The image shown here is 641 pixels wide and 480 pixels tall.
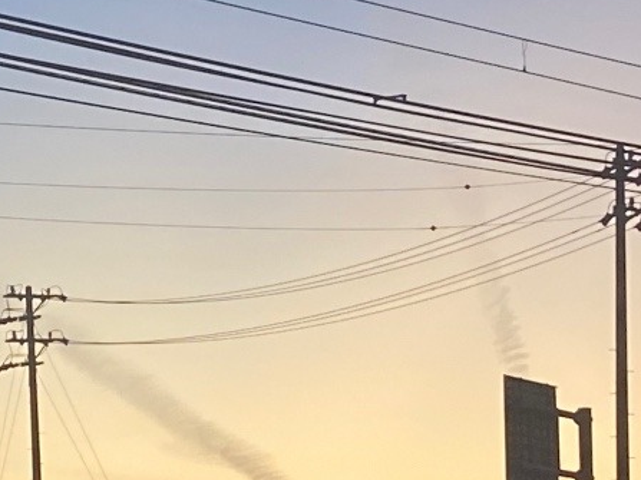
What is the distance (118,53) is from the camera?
21.6 metres

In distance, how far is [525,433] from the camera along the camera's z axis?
50078mm

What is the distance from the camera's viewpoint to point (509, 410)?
1971 inches

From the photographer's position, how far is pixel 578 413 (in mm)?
48696

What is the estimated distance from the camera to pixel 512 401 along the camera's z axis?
50.2 metres
